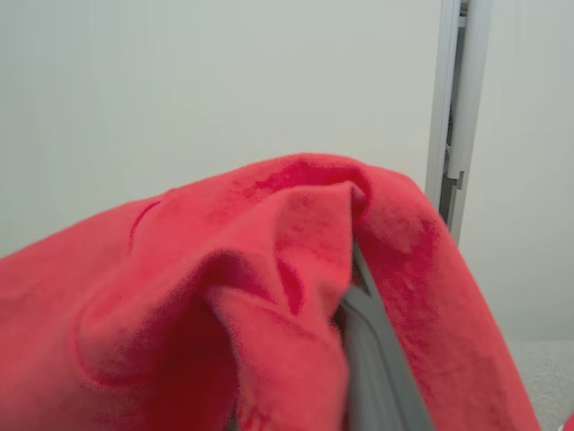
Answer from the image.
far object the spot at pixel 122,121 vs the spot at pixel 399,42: The spot at pixel 122,121.
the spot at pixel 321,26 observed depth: 21.6 inches.
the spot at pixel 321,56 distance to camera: 22.2 inches.
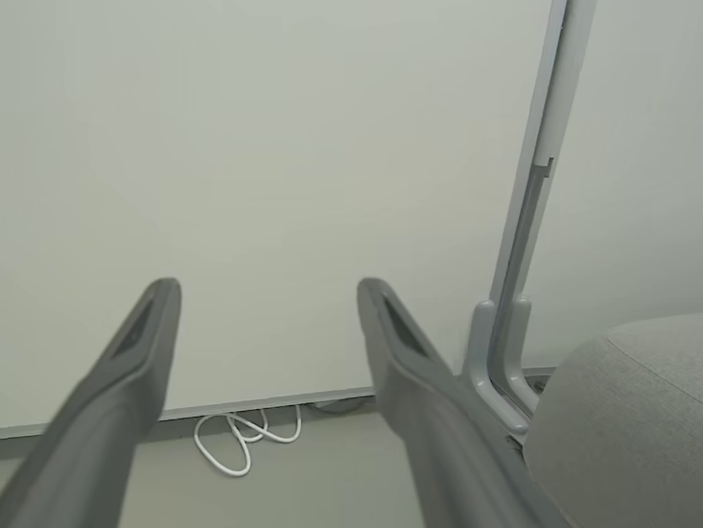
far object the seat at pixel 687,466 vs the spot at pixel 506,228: The spot at pixel 506,228.
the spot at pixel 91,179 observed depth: 23.1 inches.
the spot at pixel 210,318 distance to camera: 28.5 inches.
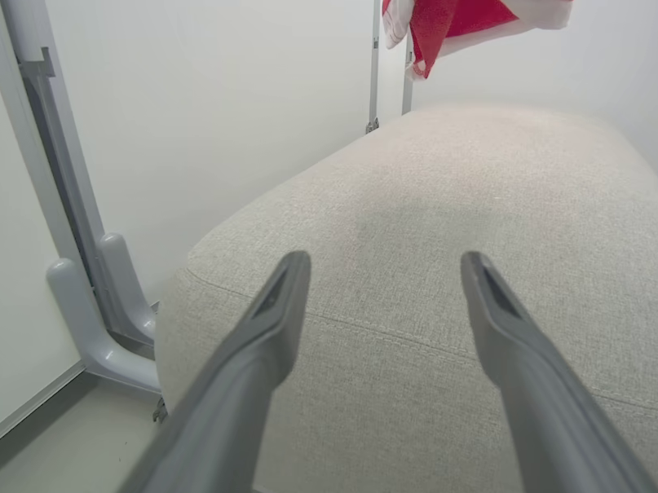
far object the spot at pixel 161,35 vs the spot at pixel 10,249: The spot at pixel 161,35.
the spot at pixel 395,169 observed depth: 20.2 inches.
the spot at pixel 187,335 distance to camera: 14.8 inches.
